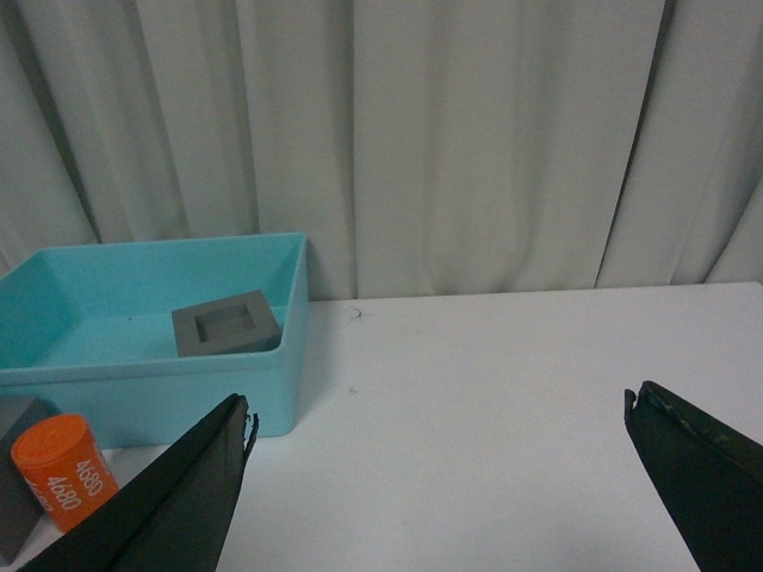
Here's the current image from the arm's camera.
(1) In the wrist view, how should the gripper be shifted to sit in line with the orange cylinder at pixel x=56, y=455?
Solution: left by 22.7 cm / down by 18.4 cm
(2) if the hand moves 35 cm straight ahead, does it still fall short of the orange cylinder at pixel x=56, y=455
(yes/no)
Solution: no
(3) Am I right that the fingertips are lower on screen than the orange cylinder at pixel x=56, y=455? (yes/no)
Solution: no
